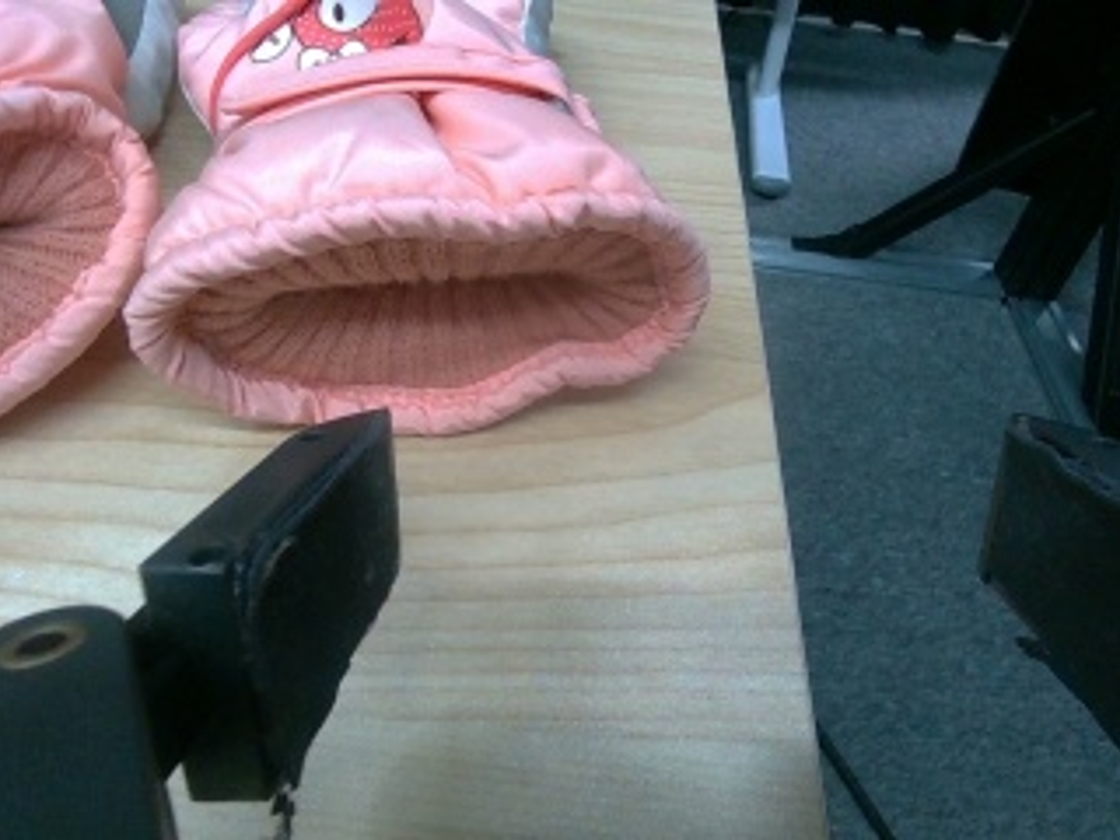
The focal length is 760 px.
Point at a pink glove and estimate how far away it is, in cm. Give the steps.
Position in the image: (421, 257)
Opposite edges: (166, 217), (677, 217)
Size in the image = 677 − 166 = 511 px
Real size ≈ 8.4 cm
Depth = focal length × real size / size in the image = 760 × 8.4 / 511 = 12.5 cm
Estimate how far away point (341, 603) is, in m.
0.080
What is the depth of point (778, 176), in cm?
132.4
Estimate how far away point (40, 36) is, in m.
0.159
